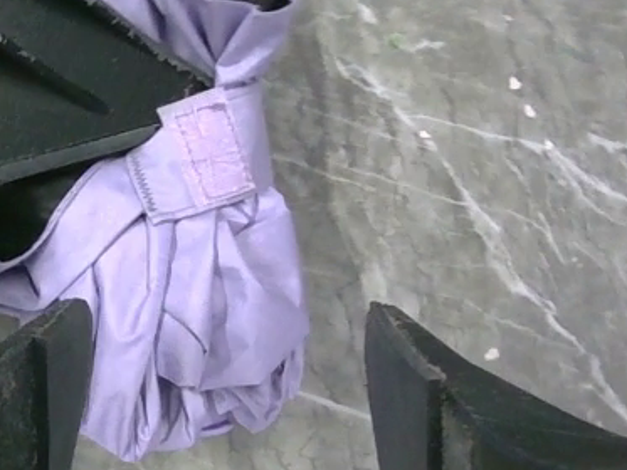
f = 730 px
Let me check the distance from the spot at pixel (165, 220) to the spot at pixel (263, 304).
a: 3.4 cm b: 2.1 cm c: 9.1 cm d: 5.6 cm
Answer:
a
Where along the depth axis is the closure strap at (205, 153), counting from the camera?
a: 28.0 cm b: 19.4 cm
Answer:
b
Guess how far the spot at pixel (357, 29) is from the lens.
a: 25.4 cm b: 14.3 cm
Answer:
a
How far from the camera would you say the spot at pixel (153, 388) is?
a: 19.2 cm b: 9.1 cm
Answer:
a
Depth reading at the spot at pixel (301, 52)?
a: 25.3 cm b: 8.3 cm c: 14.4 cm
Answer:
a
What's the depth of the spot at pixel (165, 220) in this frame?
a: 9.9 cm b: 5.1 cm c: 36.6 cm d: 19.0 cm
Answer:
d
